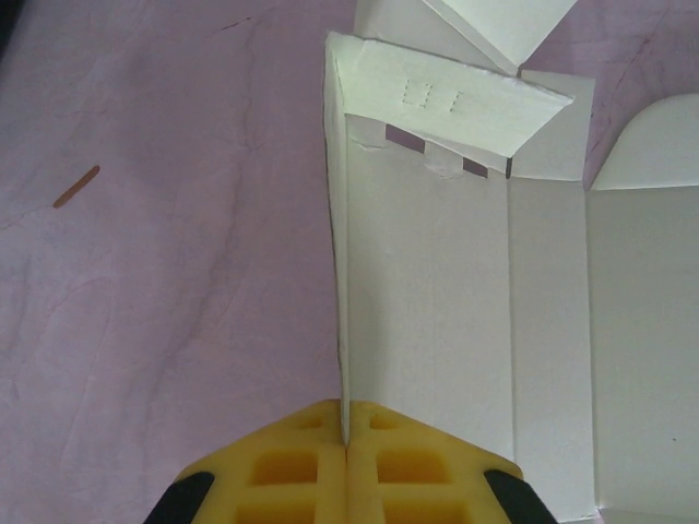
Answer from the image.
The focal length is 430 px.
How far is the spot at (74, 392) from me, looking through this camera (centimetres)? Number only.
26.0
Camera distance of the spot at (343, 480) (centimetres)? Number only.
6.1
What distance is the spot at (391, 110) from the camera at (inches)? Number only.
5.2
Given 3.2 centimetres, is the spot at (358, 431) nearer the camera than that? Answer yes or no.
No.
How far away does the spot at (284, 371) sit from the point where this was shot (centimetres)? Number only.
22.7
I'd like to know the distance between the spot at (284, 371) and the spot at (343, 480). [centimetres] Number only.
17.1
